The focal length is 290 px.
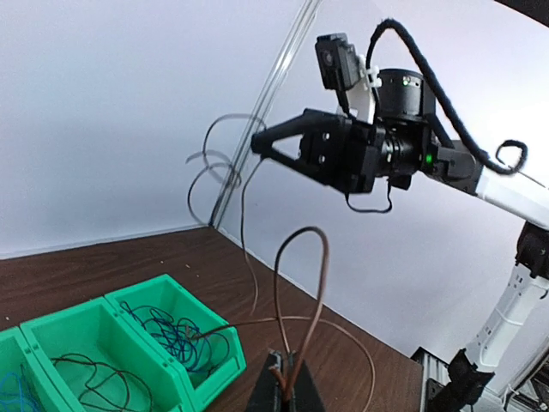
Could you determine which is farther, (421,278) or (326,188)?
(326,188)

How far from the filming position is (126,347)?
0.285m

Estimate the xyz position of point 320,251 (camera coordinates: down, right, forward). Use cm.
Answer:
(9.9, 10.2, 75.6)

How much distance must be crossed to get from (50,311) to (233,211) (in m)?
0.611

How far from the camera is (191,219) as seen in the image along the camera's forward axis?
0.805 meters

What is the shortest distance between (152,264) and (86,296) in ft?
0.569

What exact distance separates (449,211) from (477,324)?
0.299 meters

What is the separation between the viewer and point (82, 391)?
24.0 cm

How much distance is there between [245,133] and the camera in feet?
2.661

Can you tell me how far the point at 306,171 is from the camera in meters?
0.253

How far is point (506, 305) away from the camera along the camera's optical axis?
14.04 inches

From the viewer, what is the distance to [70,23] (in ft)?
0.951

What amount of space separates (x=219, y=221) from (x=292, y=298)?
0.362 meters

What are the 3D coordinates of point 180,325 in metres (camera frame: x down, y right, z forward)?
(0.169, -0.154, 0.400)

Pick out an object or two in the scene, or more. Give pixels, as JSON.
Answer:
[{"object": "thin cable", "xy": [323, 270]}]

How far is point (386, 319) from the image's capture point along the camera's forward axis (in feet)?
2.237

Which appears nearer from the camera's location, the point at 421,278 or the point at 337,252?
the point at 421,278

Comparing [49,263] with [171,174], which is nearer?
[49,263]
